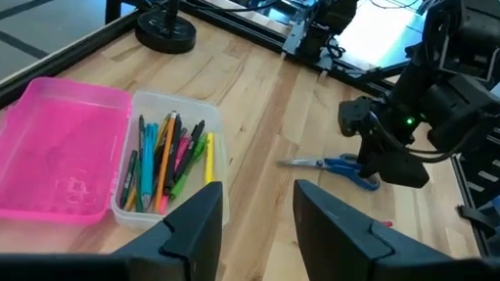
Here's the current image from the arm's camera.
Question: Suppose you drive the end effector forward by 780 mm. Would you still come up short of the yellow pencil located at (210, 157)?
Answer: No

Question: how far ahead along the gripper direction is the orange pencil located at (173, 114)
Use millimeters.
Answer: 372 mm

Question: How much does the wrist need to advance for the fingertips to be even with the black pen located at (197, 131)? Use millimeters.
Answer: 362 mm

Question: Measure the sideways offset of the yellow pencil located at (210, 157) from the jaws. Use millimeters.
Answer: 40 mm to the left

Question: Left or right of the claw is the black pen located at (197, 131)?
Answer: Left

Question: left or right for the orange pencil located at (173, 114)
Answer: Left

